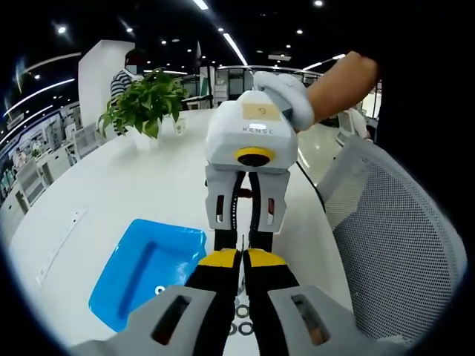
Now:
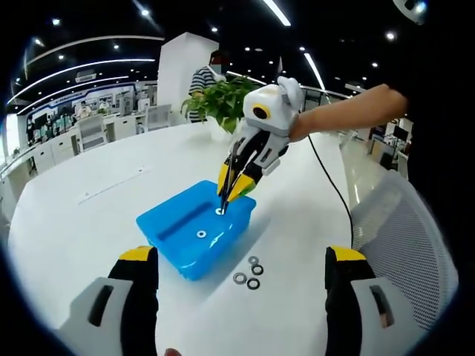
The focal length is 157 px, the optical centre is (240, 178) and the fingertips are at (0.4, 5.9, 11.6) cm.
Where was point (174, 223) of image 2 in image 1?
[126, 286]
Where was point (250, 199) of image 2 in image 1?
[196, 230]
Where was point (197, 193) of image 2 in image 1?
[136, 236]
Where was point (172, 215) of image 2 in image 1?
[119, 279]
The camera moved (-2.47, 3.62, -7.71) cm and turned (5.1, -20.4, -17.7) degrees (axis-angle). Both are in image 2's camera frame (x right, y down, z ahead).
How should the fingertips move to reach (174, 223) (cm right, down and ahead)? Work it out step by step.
Same point in image 1: (126, 286)
Lens distortion: too large to triangulate
Estimated depth: about 25.7 cm
Right of the camera: about -12.0 cm
Down from the camera: about 8.1 cm
Offset = (right, down, depth) - fingertips = (-12.0, 8.1, 25.7) - (0.4, 5.9, 11.6) = (-12.4, 2.2, 14.1) cm
Would closing now pinch that exact spot? no
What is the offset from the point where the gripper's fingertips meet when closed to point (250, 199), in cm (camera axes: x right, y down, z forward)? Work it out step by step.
Same point in image 1: (196, 230)
Lens distortion: small
Without the rotation = (196, 230) rotated by (-5.1, 20.4, 17.7) degrees = (236, 236)
Parallax in y = 236 - 199 = 37 px
Pixels from centre = 236 - 178 = 58 px
Depth = (focal length * move down - pixels from centre * move ahead) / parallax = (157 * 3.62 - 58 * (-7.71)) / 37 = (568.34 - (-447.18)) / 37 = 1015.52 / 37 = 27.4 cm
Right of the camera = (x - centre x) * depth / focal length = (250 - 240) * 27.4 / 157 = 1.7 cm
Down from the camera = (y - centre y) * depth / focal length = (199 - 178) * 27.4 / 157 = 3.7 cm
Offset = (right, down, depth) - fingertips = (1.7, 3.7, 27.4) - (0.4, 5.9, 11.6) = (1.3, -2.2, 15.8) cm
Would closing now pinch that exact spot? no
